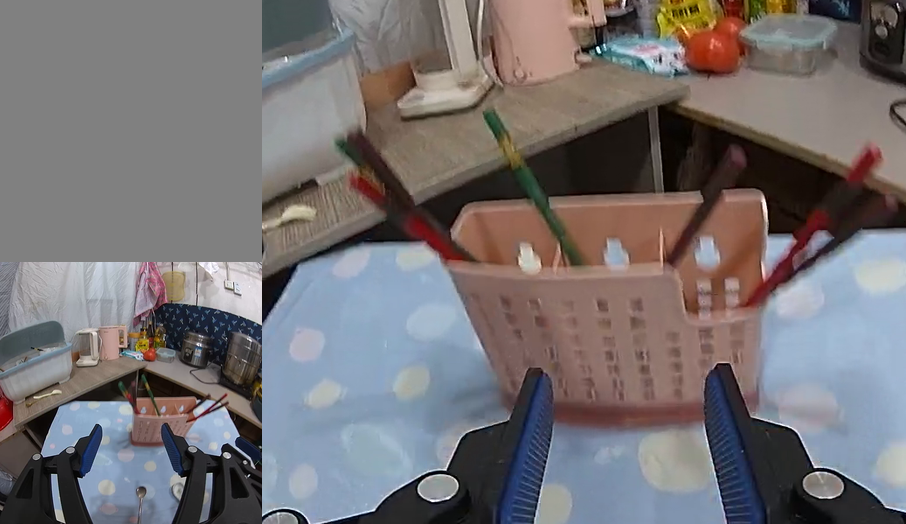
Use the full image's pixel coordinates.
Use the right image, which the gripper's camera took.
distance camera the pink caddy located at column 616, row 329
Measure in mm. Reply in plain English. The camera sees the pink caddy located at column 616, row 329 at a depth of 309 mm.
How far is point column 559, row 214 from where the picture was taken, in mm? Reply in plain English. From the lens, point column 559, row 214 is about 340 mm away.
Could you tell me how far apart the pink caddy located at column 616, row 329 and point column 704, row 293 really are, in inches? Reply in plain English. In the real scene, the pink caddy located at column 616, row 329 and point column 704, row 293 are separated by 3.2 in, point to point.
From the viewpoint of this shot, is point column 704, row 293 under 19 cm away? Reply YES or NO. NO
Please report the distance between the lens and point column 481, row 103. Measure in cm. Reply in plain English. From the lens, point column 481, row 103 is about 81.8 cm away.
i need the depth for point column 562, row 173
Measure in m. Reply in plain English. Point column 562, row 173 is at a depth of 1.136 m.
